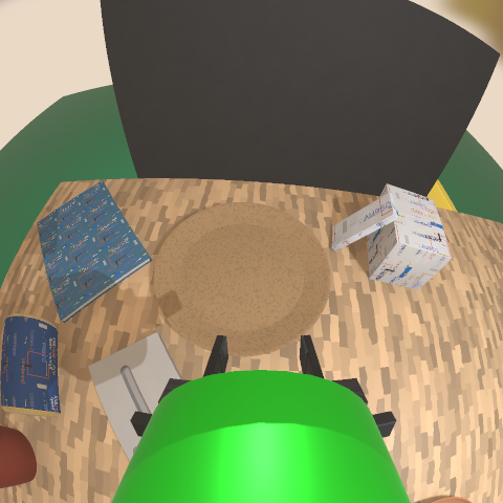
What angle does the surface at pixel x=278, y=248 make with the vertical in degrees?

90 degrees.

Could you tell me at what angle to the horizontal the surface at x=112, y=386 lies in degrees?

0 degrees.

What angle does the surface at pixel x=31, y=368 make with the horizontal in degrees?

50 degrees.

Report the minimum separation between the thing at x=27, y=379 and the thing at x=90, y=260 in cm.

1.5 cm.

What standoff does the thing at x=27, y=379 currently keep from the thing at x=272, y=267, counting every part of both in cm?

13.9 cm.

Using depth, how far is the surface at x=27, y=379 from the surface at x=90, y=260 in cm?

18.8 cm.

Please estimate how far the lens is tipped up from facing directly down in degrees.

35 degrees.

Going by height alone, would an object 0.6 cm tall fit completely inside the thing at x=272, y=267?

Yes.

